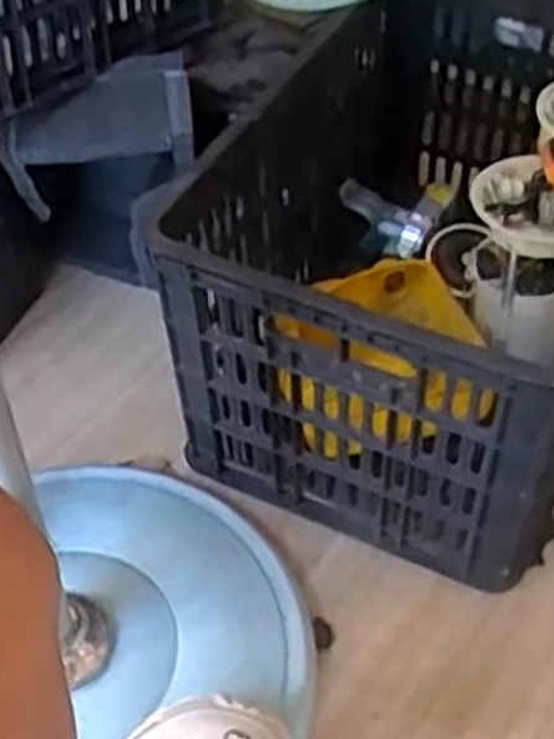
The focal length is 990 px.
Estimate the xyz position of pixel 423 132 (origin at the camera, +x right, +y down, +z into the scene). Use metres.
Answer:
(0.155, -0.248, 1.068)

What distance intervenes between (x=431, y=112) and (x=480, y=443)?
19.24 inches

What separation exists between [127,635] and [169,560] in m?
0.08

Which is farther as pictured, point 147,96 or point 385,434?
point 147,96

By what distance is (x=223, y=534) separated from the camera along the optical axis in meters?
0.81

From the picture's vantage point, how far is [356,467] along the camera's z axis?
2.604 ft

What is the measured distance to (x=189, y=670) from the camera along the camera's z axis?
0.72 metres

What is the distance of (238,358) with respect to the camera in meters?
0.76

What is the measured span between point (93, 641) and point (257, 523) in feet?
0.68

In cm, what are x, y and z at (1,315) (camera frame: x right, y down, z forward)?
(-26.4, -5.1, 97.1)

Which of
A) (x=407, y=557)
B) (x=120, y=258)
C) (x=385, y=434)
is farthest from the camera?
(x=120, y=258)

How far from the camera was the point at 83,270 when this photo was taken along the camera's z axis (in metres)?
1.07

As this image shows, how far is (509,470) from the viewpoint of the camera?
27.37 inches

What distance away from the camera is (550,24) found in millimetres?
971

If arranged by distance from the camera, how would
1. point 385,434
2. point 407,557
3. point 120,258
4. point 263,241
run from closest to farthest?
point 385,434, point 407,557, point 263,241, point 120,258

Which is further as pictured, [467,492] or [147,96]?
[147,96]

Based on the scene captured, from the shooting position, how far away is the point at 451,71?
1036mm

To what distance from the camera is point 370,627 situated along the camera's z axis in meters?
0.79

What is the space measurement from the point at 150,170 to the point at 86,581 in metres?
0.42

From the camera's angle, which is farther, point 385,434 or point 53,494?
point 53,494

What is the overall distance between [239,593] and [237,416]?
148 millimetres

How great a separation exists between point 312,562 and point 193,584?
114mm

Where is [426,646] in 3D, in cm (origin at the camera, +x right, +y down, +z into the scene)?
(11.9, 22.0, 77.2)
